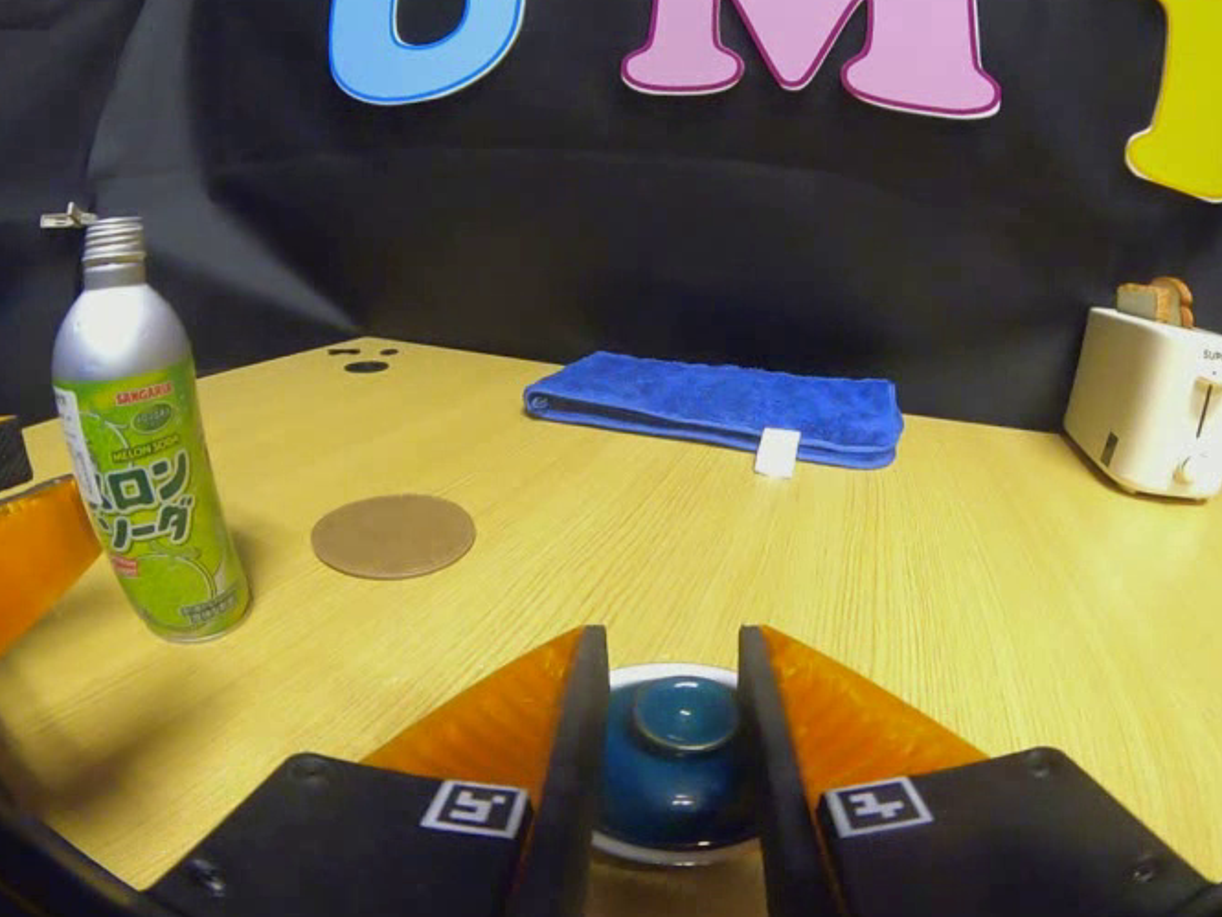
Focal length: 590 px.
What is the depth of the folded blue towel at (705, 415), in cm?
58.7
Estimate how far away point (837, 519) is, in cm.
38.8
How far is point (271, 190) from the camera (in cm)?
74.3
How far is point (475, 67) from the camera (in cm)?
58.1
